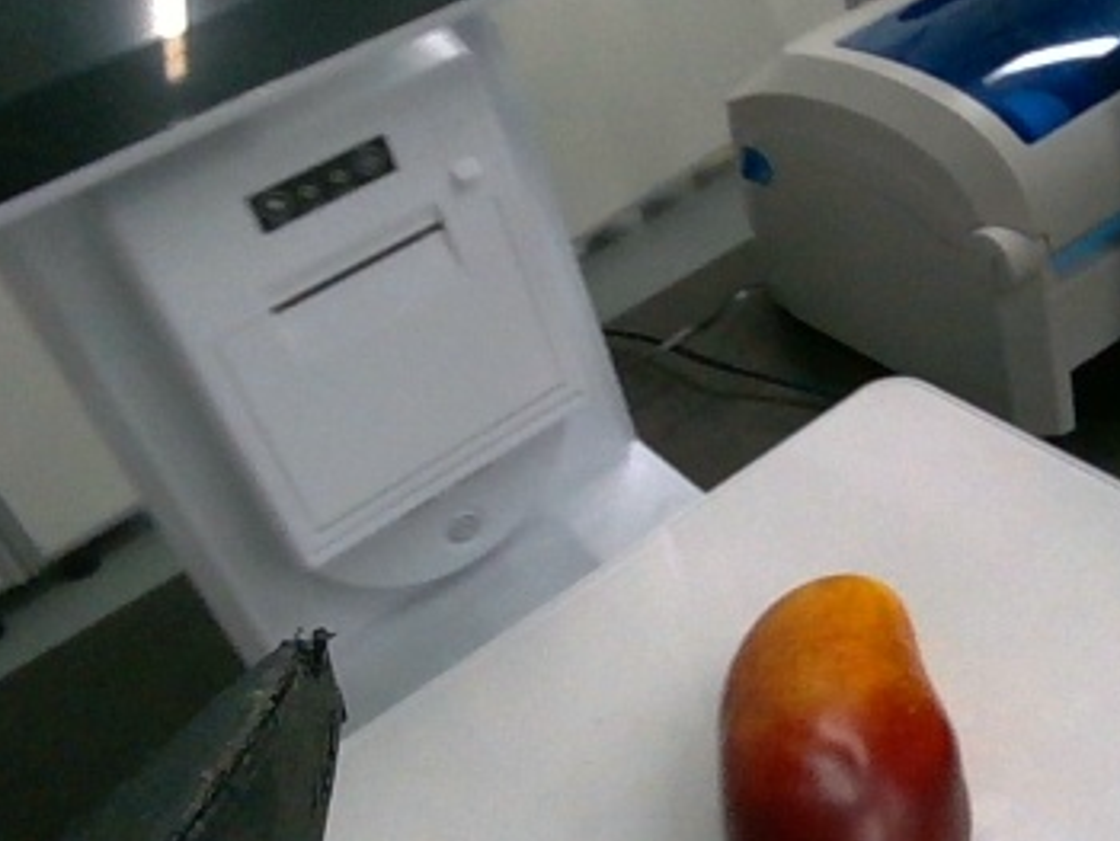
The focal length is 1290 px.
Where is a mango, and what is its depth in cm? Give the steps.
Location: (846, 778)
Edge pixels: (723, 811), (959, 752)
Apparent span = √((959 - 723)² + (811 - 752)²) = 243 px
True span ≈ 6.1 cm
Depth = focal length × true span / apparent span = 1290 × 6.1 / 243 = 32.4 cm
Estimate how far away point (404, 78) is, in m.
0.41
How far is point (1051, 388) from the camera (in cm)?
58.9
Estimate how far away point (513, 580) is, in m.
0.52
